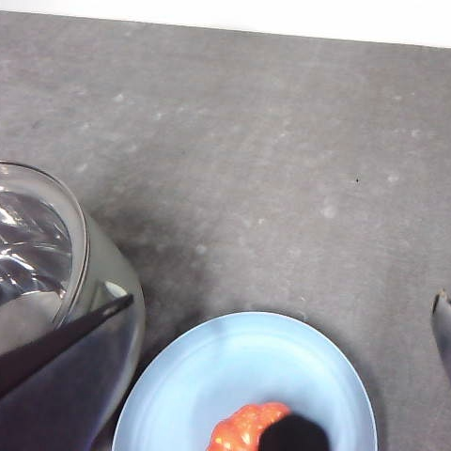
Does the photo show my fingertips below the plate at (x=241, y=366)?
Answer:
No.
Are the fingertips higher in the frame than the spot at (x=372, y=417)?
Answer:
Yes.
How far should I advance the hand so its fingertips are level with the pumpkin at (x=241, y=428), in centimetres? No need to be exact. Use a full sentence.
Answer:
Counting only the direction the gripper points, the pumpkin at (x=241, y=428) is ahead of the jaw tips by 11 cm.
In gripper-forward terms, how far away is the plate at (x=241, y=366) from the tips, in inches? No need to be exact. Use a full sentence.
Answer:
The axial distance from the jaws to the plate at (x=241, y=366) is 7 in.
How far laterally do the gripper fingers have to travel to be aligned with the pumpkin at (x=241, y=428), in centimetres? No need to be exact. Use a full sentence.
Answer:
The left-right offset of the pumpkin at (x=241, y=428) with respect to the end effector is 3 cm to the left.
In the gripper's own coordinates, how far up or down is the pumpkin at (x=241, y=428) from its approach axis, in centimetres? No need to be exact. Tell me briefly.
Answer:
Shift 16 cm down.
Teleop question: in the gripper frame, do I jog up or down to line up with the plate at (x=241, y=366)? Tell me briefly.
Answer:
You'd move down.
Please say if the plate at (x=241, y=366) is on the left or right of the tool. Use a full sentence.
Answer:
In the photo, the plate at (x=241, y=366) is found to the left of the gripper.
